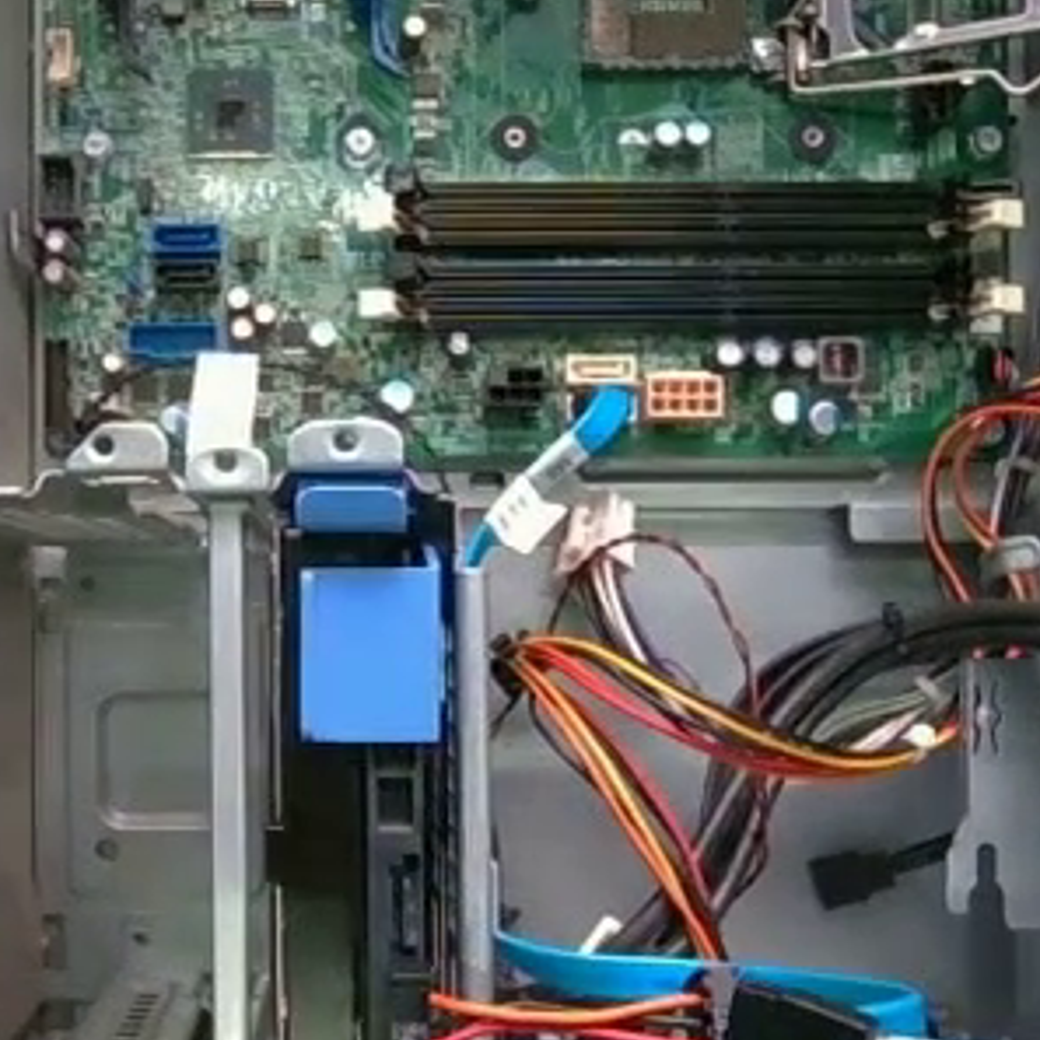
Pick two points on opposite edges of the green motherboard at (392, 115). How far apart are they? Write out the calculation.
Physical span: about 24.4 cm
Edges: (43, 115), (1006, 115)
Apparent span = 1006 - 43 = 963 px
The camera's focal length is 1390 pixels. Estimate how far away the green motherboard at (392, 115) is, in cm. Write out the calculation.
Distance from the camera = focal length * physical span / apparent span = 1390 * 24.4 / 963 = 35.2 cm
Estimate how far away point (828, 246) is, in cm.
34.4
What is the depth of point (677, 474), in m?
0.358
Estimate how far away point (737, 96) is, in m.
0.349
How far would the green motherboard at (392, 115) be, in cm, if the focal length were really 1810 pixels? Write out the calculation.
Distance from the camera = focal length * physical span / apparent span = 1810 * 24.4 / 963 = 45.9 cm
